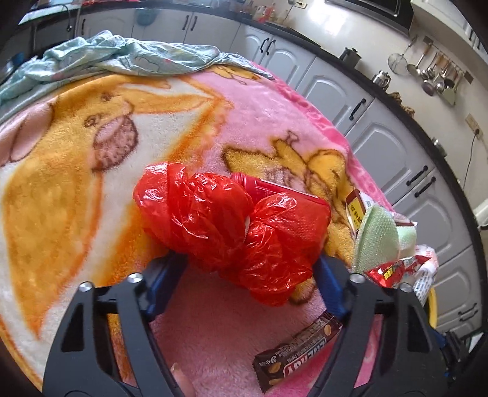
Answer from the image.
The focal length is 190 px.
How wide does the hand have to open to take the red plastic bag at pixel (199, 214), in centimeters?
It's about 4.1 centimeters across.
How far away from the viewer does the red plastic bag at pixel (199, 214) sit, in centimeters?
I'd estimate 7.9 centimeters.
